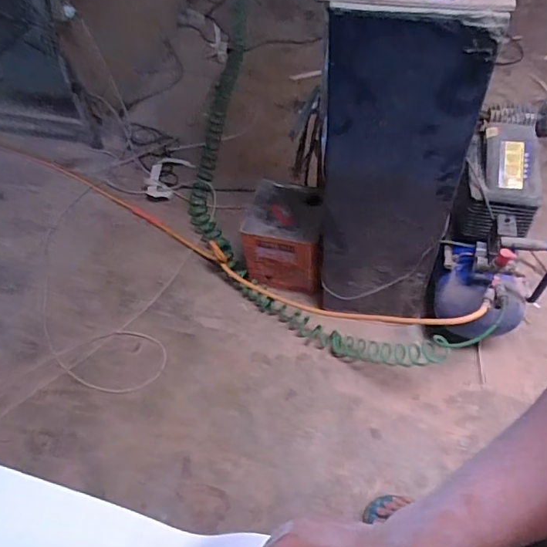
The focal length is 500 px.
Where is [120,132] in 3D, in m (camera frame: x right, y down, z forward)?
(-0.660, -0.613, 2.214)

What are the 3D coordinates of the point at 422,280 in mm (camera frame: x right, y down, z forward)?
(419, 20, 1366)

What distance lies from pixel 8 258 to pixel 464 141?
1575mm

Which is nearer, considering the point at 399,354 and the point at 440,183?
the point at 440,183

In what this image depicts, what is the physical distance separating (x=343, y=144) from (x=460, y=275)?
0.528 m

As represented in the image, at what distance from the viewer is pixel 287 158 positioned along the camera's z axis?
204.5 cm

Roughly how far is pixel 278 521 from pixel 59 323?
925 mm

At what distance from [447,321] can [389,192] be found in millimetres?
335

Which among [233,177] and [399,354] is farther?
[233,177]

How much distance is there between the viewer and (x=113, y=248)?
5.951 feet

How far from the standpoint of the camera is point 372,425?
136.9 centimetres

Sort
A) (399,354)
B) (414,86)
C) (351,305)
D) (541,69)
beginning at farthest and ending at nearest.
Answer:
(541,69) > (351,305) > (399,354) > (414,86)

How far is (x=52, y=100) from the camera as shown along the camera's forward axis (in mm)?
2332

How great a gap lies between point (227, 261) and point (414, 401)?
754 millimetres

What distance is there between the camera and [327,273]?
4.612ft

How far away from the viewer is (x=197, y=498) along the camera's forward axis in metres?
1.271

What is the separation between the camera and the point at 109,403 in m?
1.463

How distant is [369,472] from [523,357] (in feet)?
1.942

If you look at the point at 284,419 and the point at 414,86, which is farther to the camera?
the point at 284,419

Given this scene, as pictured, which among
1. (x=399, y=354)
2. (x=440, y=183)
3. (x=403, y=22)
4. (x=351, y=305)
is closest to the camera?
(x=403, y=22)

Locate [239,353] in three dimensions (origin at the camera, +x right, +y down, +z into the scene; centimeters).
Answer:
(-10.3, 24.8, 153.4)

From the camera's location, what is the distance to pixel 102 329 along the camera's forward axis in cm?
162.5

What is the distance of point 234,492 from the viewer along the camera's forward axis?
50.43 inches
